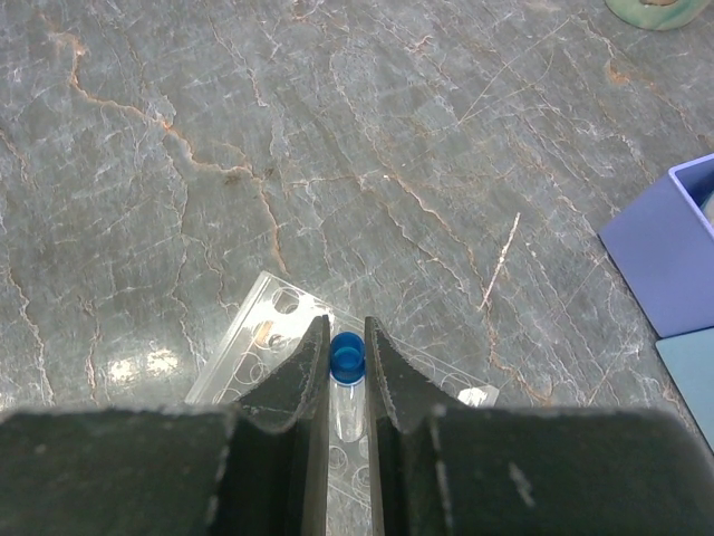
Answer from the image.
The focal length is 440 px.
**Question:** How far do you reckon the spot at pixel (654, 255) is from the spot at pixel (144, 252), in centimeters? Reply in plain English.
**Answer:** Straight-line distance, the spot at pixel (654, 255) to the spot at pixel (144, 252): 29.0 cm.

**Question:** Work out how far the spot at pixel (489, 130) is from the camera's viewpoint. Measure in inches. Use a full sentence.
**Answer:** The spot at pixel (489, 130) is at a depth of 11.5 in.

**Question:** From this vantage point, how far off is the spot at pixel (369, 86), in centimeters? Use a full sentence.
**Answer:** Looking through the camera, the spot at pixel (369, 86) is about 30.4 cm away.

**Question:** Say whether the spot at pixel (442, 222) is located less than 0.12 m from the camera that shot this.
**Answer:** No

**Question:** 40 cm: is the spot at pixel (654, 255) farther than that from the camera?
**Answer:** No

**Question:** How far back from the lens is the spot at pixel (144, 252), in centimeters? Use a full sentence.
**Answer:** The z-distance from the camera to the spot at pixel (144, 252) is 26.8 cm.

